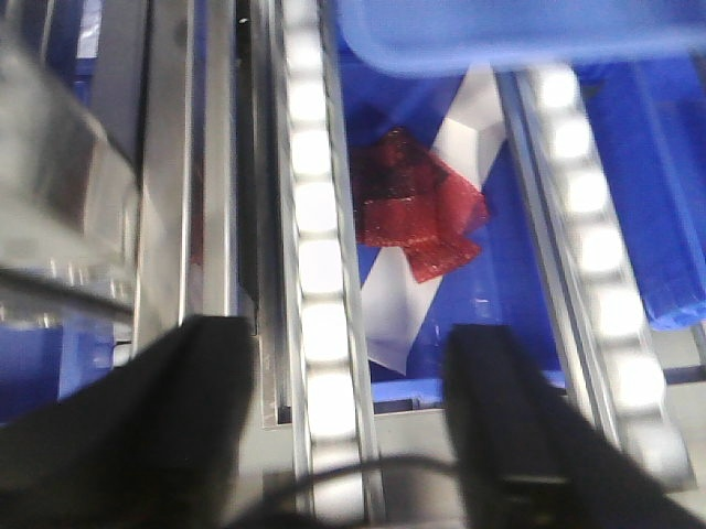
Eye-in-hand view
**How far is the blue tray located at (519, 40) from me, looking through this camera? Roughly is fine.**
approximately 33 cm

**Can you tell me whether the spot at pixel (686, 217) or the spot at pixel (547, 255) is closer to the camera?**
the spot at pixel (547, 255)

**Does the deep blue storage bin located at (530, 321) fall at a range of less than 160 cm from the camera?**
yep

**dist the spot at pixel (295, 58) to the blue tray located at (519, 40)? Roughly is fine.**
approximately 14 cm

